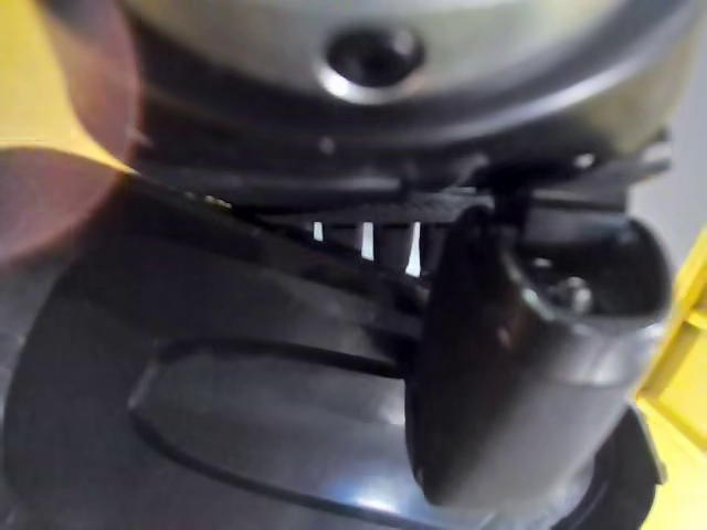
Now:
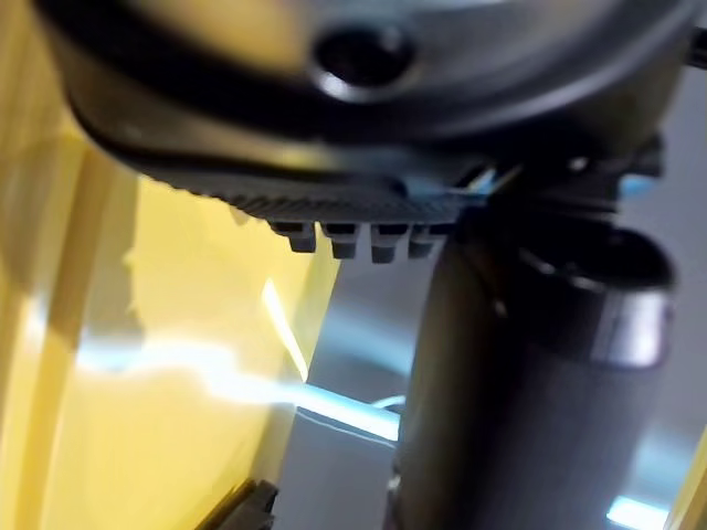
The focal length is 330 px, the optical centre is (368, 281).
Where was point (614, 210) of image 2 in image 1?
on the gripper
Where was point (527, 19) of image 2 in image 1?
moved
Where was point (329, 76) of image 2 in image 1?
moved
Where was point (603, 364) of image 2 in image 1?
moved
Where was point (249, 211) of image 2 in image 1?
moved
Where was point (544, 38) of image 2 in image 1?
moved
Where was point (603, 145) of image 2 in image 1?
on the gripper
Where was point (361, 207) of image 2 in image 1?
on the gripper
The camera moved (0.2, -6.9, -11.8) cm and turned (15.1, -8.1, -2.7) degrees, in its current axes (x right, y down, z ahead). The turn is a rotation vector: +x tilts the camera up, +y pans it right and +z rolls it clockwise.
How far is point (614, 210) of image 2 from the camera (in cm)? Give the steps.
Match in image 1: it moves with the camera, so can't triangulate
Depth by eye ≈ 5.6 cm
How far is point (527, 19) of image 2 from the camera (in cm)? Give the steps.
Match in image 1: it moved, so can't triangulate
Depth by eye ≈ 4.1 cm
